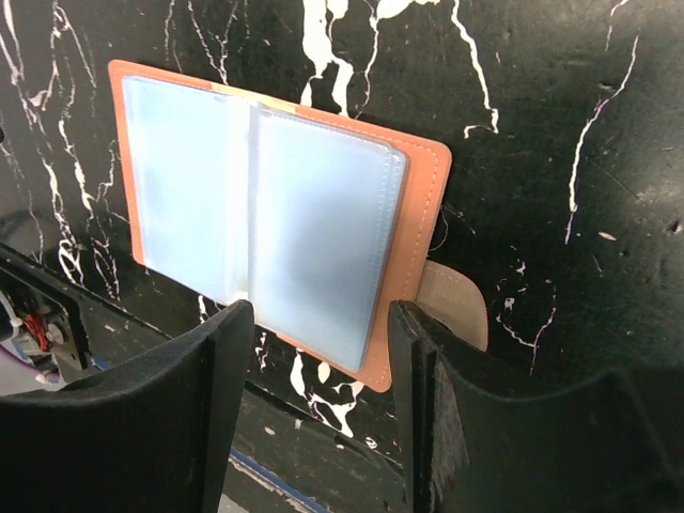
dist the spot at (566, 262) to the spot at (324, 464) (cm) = 17.4
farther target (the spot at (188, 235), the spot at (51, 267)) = spot at (51, 267)
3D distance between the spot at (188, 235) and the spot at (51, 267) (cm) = 18.3
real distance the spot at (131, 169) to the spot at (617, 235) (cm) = 20.4
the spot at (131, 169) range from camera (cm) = 20.5
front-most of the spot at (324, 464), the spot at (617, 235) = spot at (617, 235)
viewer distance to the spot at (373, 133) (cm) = 13.4
